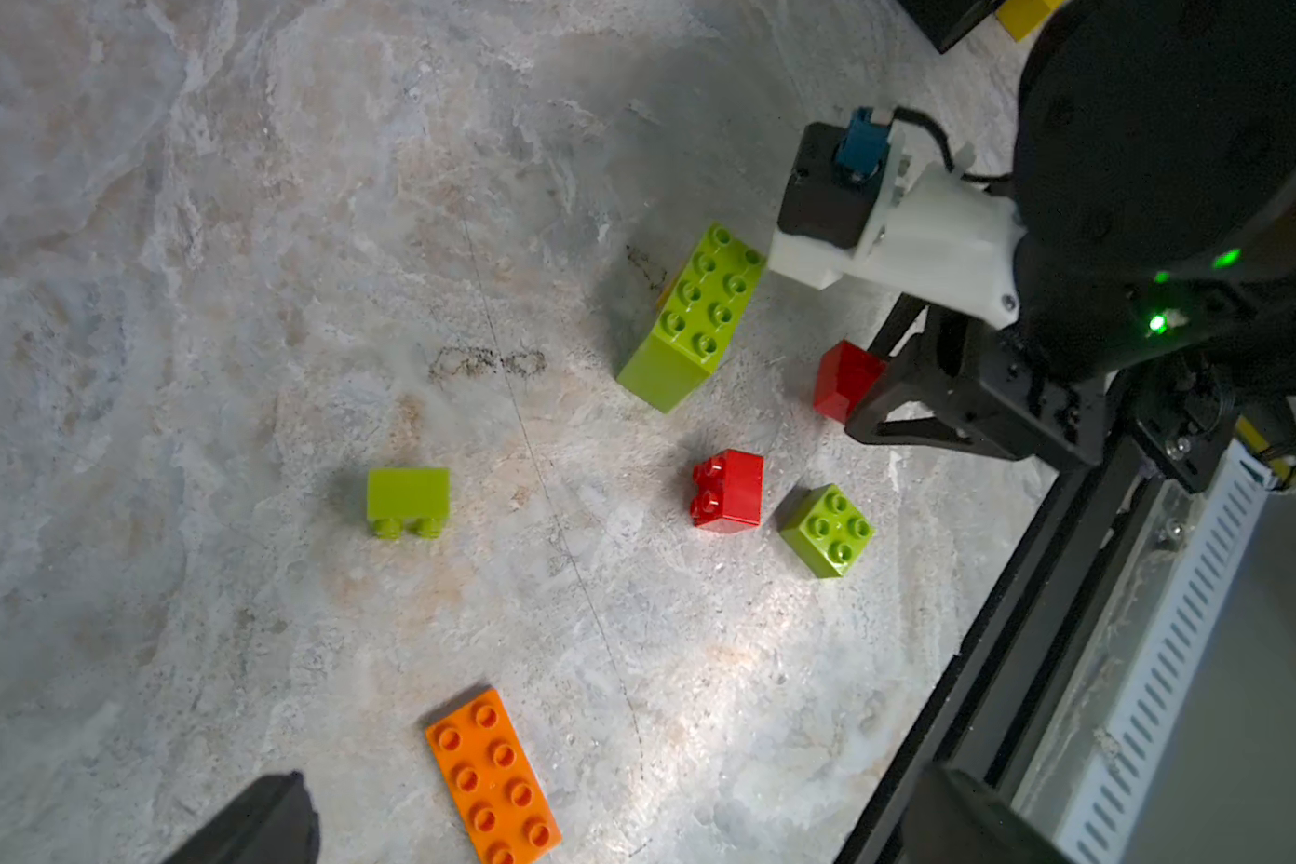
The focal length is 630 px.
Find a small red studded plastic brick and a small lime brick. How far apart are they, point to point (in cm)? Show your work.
Small red studded plastic brick: pixel (727, 481), depth ~ 29.1 cm
Small lime brick: pixel (827, 532), depth ~ 31.0 cm
Difference in the image plane ~ 5.8 cm
Depth difference = 31.0 - 29.1 = 1.9 cm
Total distance = sqrt(difference in the image plane**2 + depth difference**2) = sqrt(5.8**2 + 1.9**2) = 6.1 cm
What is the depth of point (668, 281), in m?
0.340
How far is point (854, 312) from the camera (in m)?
0.370
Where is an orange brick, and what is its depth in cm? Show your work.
Position in the image: (473, 741)
Edges: (456, 805), (532, 771)
Apparent span = sqrt((532 - 456)**2 + (805 - 771)**2) = 83 px
Real span ~ 3.2 cm
Depth = focal length * real span / apparent span = 630 * 3.2 / 83 = 24.3 cm
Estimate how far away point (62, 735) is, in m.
0.228
